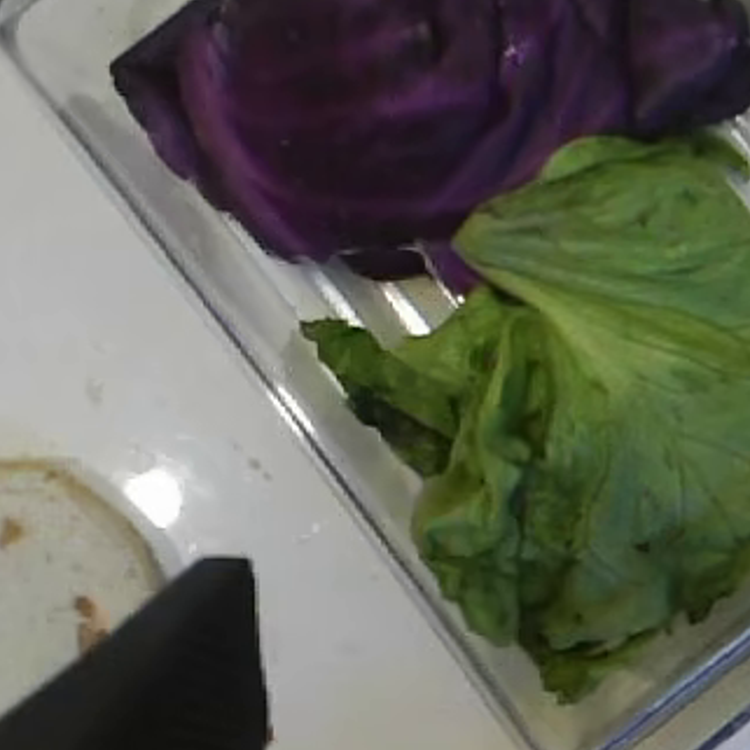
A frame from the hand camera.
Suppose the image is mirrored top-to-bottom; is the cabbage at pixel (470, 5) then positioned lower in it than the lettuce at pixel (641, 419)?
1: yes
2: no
1
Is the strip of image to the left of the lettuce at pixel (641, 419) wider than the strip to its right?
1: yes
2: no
1
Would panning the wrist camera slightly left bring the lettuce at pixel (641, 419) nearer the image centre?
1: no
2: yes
1
